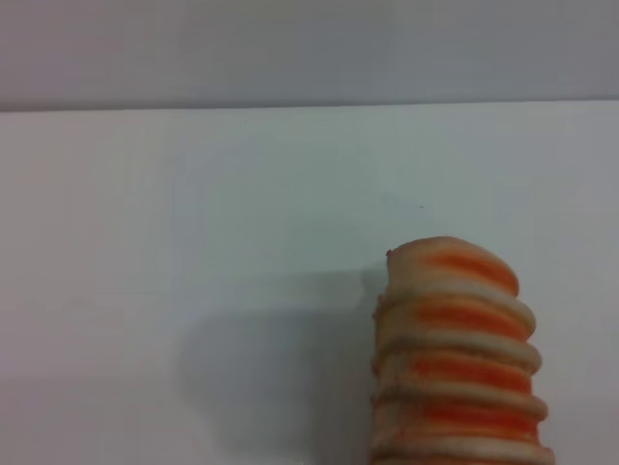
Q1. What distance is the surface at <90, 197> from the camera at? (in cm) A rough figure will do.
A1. 27 centimetres.

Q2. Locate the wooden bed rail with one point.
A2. I can't answer that: there isn't a wooden bed rail in the photo.

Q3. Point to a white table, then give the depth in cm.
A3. <194, 243>, 26 centimetres

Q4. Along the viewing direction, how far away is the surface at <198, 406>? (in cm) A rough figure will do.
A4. 22 centimetres.

